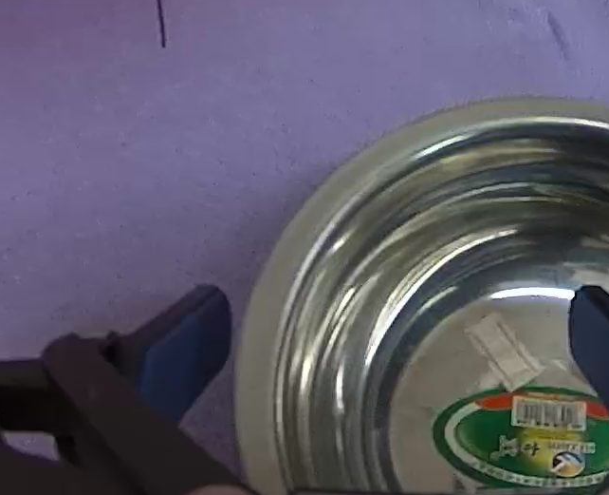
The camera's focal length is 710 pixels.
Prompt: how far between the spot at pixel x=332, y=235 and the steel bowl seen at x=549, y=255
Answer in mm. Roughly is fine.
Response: About 64 millimetres.

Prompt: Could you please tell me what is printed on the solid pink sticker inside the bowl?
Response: The sticker is mostly green, not pink.

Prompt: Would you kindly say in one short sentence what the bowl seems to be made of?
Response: It seems to be made of shiny metal.

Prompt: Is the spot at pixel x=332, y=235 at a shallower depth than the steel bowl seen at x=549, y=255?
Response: Yes.

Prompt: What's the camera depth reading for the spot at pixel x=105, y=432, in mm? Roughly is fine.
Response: About 78 millimetres.

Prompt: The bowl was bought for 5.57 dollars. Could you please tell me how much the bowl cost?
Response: 5.57 dollars

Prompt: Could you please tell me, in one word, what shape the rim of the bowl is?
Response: Round

